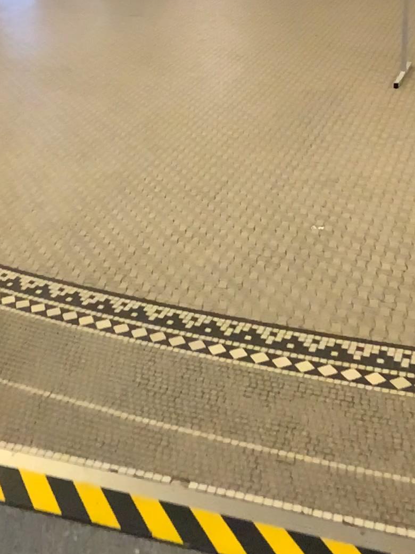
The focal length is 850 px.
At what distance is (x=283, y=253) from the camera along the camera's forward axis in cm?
284

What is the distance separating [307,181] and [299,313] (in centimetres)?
98

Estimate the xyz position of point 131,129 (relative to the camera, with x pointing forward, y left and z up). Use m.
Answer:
(4.04, 0.37, 0.71)

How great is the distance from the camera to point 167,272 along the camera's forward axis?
2777mm

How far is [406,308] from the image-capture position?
2.50 m

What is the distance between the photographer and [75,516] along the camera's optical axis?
1.86 metres

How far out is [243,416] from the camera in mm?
2116

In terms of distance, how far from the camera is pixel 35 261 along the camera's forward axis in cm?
290

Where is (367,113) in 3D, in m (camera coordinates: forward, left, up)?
(4.06, -0.77, 0.79)

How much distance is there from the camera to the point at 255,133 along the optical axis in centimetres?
390

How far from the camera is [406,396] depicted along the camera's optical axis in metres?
2.15

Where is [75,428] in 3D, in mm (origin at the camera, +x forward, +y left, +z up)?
(2112, 324, -371)

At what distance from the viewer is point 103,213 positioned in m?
3.21
